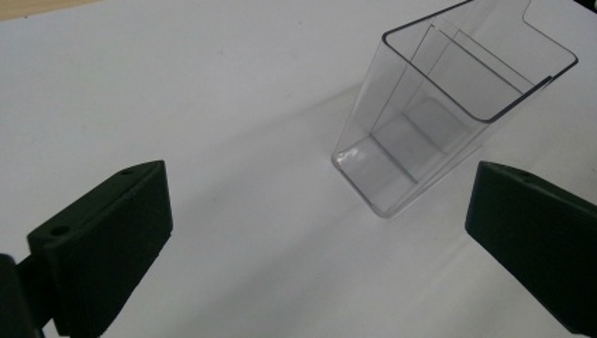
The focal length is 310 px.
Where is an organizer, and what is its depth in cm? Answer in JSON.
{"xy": [463, 88], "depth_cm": 19.8}
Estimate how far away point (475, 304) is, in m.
0.185
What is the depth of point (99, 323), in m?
0.062
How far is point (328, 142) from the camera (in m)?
0.231
